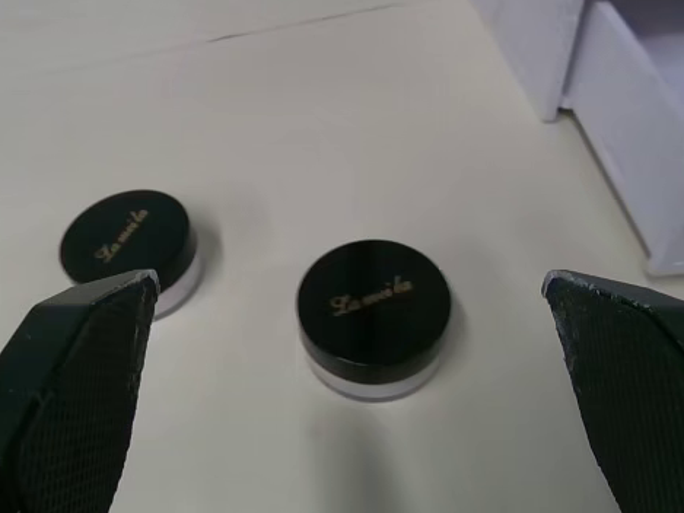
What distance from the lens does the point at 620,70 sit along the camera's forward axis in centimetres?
23.7

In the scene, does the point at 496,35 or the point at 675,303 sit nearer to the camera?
the point at 675,303

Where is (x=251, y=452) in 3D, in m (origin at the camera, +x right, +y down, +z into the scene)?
(-0.031, 0.067, 0.196)

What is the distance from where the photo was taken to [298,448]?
19.8 cm

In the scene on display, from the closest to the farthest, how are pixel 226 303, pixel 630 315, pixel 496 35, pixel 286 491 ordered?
1. pixel 630 315
2. pixel 286 491
3. pixel 226 303
4. pixel 496 35

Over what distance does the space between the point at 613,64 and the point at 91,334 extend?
0.792 ft

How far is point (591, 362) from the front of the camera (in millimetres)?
91

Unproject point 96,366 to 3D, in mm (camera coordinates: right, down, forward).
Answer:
(-31, 14, 71)

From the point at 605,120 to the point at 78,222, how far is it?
0.23m

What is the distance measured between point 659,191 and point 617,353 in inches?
6.29

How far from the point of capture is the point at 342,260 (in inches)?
8.41

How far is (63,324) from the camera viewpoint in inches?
2.69

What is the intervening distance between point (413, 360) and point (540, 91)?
0.570 feet

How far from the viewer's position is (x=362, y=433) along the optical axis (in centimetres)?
20.0

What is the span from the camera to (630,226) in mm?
251

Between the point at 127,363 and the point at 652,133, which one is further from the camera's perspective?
the point at 652,133

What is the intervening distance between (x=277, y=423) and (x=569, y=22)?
20.8cm

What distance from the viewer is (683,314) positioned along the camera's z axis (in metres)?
0.08

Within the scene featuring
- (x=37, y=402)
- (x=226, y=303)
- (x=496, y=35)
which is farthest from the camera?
(x=496, y=35)

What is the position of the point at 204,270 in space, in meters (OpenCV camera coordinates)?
(-0.061, 0.006, 0.250)

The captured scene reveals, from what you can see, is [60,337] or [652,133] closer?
[60,337]

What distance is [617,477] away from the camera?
0.272ft

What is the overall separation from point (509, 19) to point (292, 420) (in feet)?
0.80
